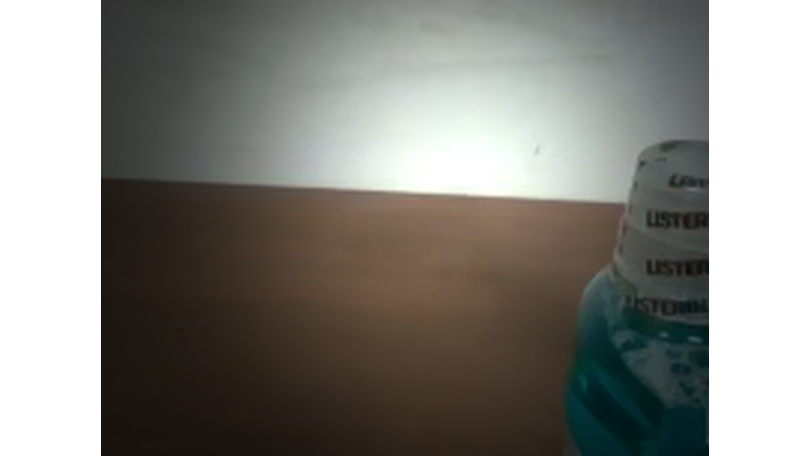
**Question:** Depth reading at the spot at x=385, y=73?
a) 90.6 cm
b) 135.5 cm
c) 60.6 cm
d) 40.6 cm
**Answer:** c)

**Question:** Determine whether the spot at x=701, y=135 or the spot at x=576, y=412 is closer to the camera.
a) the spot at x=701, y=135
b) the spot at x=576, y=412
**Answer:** b)

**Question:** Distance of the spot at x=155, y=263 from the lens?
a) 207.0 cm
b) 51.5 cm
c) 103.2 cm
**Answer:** b)

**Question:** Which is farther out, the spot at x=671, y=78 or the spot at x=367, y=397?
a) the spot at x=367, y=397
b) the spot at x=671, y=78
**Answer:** b)

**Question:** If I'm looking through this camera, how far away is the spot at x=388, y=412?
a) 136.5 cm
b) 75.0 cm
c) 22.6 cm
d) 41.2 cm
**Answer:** d)

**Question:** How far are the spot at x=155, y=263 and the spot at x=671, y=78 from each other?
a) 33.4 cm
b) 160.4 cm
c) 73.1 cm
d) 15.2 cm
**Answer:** a)

